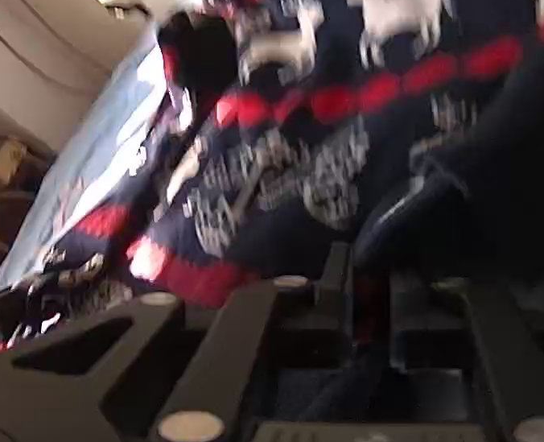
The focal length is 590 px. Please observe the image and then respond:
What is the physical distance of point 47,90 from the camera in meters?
0.89

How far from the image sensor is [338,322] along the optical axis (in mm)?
95

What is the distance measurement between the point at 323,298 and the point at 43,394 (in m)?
0.05

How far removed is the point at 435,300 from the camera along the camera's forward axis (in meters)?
0.10

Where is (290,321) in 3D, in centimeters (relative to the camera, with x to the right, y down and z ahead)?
(0.3, 1.6, 9.5)

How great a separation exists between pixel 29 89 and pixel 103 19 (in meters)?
0.17

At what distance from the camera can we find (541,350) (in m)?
0.07

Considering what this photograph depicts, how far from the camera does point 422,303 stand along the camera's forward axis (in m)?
0.10

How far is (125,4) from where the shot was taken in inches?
30.35

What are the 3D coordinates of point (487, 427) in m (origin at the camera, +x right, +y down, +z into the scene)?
(0.023, 0.024, 0.061)

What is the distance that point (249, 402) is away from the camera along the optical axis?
0.228 feet

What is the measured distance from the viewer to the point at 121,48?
0.86m

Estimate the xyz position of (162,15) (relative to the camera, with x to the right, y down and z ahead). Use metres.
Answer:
(-0.152, -0.270, 0.768)

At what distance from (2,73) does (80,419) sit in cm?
91.2

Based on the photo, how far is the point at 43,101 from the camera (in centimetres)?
88.7
